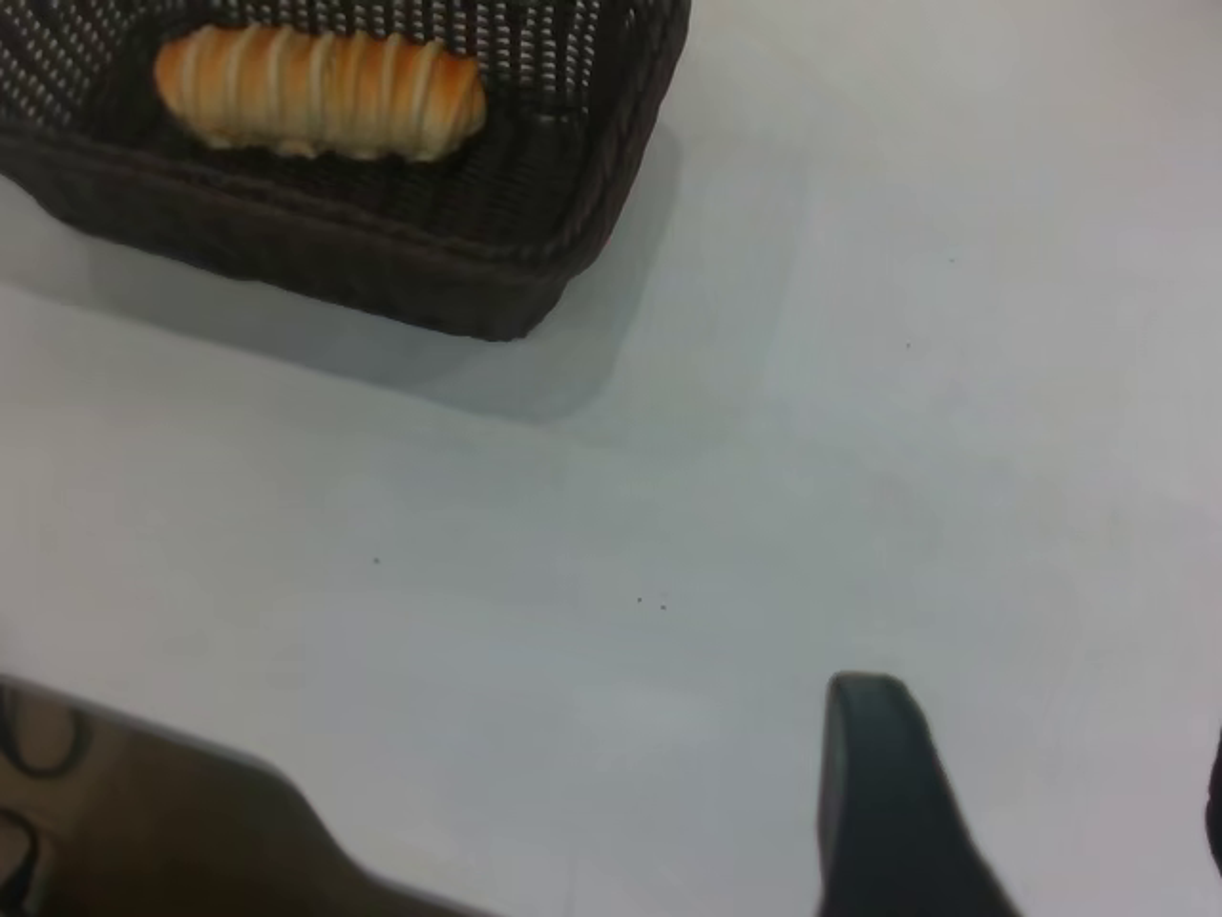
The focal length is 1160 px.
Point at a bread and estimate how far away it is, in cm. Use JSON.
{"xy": [363, 96], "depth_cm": 49.6}
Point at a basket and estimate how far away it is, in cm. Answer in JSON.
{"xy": [468, 243], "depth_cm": 41.8}
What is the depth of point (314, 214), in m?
0.421
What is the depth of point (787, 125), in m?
0.598
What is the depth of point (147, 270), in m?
0.532
